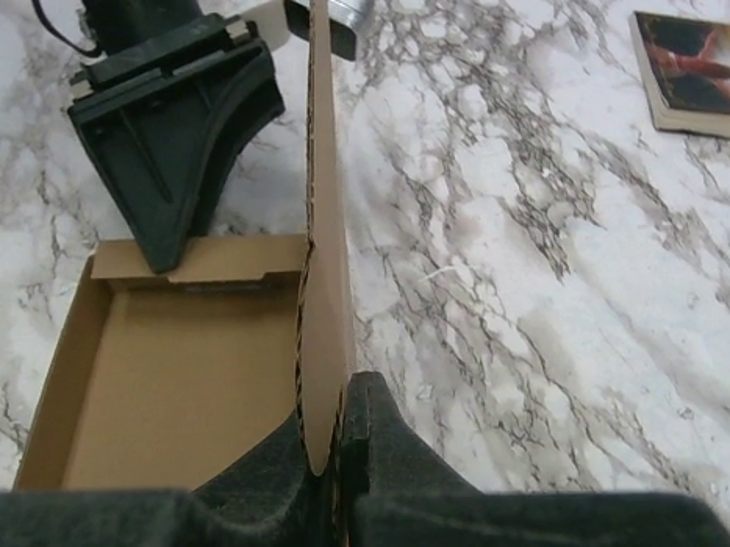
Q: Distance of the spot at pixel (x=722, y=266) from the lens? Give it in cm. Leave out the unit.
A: 39.2
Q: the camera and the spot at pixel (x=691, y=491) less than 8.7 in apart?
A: nope
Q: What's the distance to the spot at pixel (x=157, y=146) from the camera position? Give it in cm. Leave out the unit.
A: 31.1
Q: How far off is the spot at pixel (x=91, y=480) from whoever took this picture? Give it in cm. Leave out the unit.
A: 27.0
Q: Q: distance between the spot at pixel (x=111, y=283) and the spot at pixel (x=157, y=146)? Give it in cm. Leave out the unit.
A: 7.8
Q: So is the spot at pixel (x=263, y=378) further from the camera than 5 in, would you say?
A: yep
